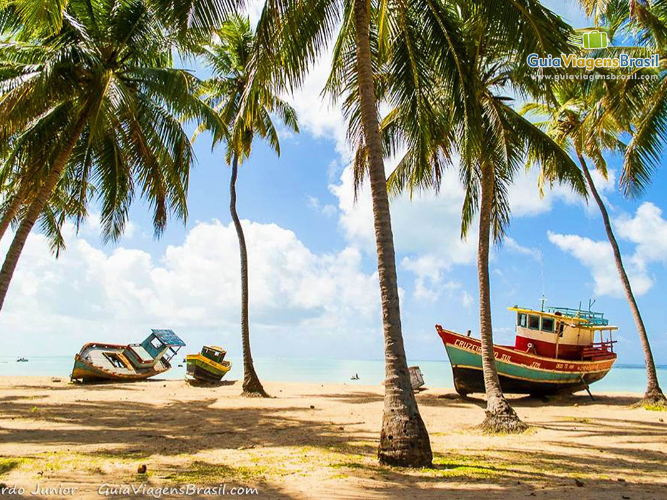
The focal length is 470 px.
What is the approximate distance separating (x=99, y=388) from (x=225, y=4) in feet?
56.2

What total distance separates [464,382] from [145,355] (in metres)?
17.4

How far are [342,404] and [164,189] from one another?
8.96 metres

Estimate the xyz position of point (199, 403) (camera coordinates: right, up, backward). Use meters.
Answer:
(-4.37, -4.99, -15.12)

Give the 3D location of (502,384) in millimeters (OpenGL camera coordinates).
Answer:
(6393, -5108, -17887)

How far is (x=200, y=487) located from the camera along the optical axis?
5.39 metres

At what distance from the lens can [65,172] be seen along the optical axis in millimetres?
14932

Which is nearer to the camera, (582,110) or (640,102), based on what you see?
(640,102)

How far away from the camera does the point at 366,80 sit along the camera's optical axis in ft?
26.6

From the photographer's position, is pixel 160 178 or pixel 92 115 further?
pixel 160 178

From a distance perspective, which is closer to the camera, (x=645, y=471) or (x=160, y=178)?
(x=645, y=471)

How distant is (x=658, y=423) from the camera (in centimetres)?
1227

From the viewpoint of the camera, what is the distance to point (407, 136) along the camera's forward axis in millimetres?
10200

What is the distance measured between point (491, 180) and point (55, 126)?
11.6 metres

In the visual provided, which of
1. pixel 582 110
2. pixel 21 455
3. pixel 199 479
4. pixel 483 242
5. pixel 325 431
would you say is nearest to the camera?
pixel 199 479

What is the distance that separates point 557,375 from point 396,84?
1382 centimetres

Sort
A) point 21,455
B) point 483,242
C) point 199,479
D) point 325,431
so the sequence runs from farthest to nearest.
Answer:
point 483,242 > point 325,431 > point 21,455 > point 199,479

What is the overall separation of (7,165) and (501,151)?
42.0ft

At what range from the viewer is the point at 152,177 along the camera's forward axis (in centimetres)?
1377

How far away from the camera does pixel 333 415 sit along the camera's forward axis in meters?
12.9

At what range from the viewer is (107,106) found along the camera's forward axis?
11.2m

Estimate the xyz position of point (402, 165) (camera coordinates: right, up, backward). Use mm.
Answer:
(2159, 2620, -14642)

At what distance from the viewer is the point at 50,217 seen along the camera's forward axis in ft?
63.0
